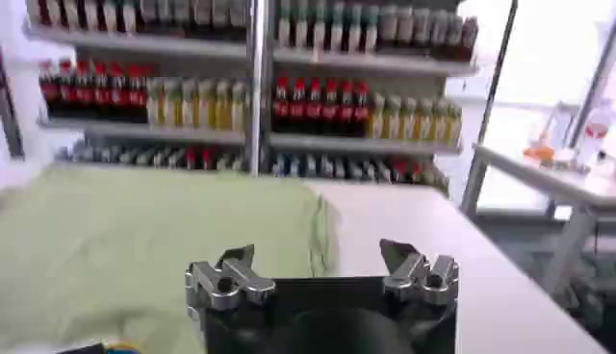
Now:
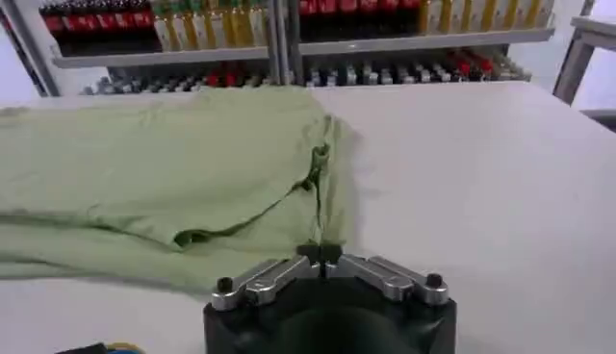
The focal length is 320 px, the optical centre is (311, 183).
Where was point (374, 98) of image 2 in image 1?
[334, 191]
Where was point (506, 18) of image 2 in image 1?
[429, 135]
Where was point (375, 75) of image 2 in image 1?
[331, 166]
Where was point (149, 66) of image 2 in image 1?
[130, 137]
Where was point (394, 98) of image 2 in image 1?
[347, 193]
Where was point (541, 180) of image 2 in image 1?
[432, 253]
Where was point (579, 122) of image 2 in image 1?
[460, 220]
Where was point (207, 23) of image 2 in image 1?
[194, 109]
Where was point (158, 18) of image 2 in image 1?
[151, 99]
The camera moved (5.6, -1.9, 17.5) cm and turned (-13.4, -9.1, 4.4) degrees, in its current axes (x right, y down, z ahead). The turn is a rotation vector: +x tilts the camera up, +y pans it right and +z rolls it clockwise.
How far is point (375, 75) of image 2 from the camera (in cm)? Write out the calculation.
In image 1: (331, 166)
Lens distortion: small
Without the rotation = (331, 166) rotated by (13.4, 9.1, -4.4) degrees = (381, 83)
Disparity in y = 83 - 75 = 8 px, too small to triangulate
Depth: about 121.9 cm
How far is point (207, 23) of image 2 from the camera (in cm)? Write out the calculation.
In image 1: (194, 109)
Lens distortion: small
Without the rotation = (194, 109) rotated by (13.4, 9.1, -4.4) degrees = (234, 38)
Disparity in x = 234 - 207 = 27 px
Pixels from centre = 234 - 311 = -77 px
Depth = (focal length * move right - pixels from centre * move ahead) / disparity = (320 * 5.6 - (-77) * 17.5) / 27 = (1792 - (-1347.5)) / 27 = 3139.5 / 27 = 116.3 cm
